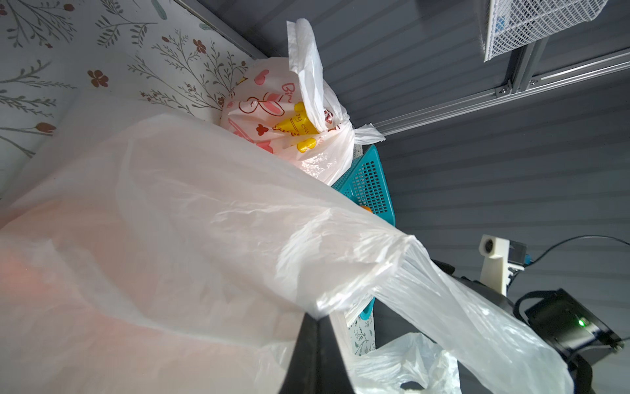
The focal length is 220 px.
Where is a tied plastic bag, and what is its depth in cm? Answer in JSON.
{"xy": [283, 111], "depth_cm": 31.7}
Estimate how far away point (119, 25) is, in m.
0.251
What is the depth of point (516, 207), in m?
0.590
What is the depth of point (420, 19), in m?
0.400
